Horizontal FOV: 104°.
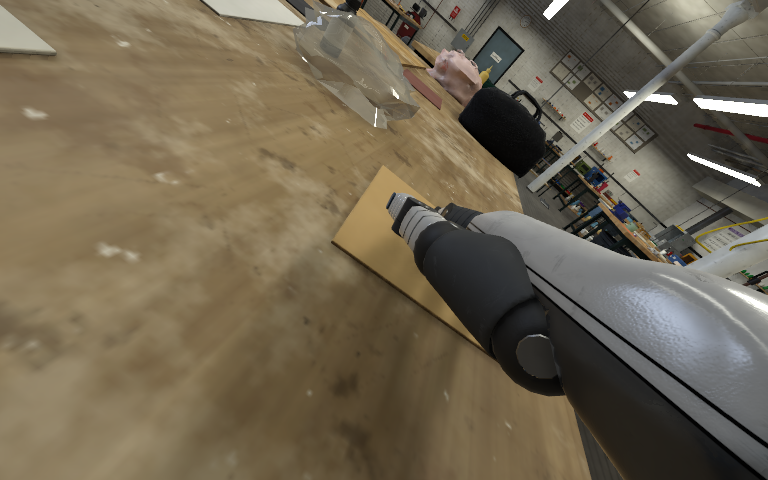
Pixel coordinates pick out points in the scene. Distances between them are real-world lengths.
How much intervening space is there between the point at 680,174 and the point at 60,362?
13136 millimetres

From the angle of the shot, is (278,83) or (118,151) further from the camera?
(278,83)

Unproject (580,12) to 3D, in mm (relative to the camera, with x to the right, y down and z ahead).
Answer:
(5401, -6253, 8244)

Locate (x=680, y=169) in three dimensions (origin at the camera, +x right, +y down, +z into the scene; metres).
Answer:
(9.061, -2.154, 9.165)

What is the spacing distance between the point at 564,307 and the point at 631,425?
29mm

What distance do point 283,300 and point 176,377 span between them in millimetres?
67

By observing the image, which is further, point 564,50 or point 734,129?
point 564,50

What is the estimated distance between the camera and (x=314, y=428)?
15.3cm

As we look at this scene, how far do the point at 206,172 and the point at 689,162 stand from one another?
13024mm

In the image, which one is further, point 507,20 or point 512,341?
point 507,20

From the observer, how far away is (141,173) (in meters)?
0.187

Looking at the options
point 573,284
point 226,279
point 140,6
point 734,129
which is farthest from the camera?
point 734,129

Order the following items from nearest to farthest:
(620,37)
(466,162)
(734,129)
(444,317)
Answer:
1. (444,317)
2. (466,162)
3. (734,129)
4. (620,37)

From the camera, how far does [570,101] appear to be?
9.206 m

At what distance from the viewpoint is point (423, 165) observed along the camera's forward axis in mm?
529

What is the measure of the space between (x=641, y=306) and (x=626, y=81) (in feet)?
39.021

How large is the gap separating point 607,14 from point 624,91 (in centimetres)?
215.6

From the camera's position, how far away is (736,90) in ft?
21.250

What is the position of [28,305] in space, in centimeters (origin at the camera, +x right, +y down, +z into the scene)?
(-14.1, 2.6, 11.9)

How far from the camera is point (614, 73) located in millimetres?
8610

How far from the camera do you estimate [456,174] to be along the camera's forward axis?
62.1 cm

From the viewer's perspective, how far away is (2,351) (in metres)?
0.108

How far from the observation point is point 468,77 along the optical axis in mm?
1414
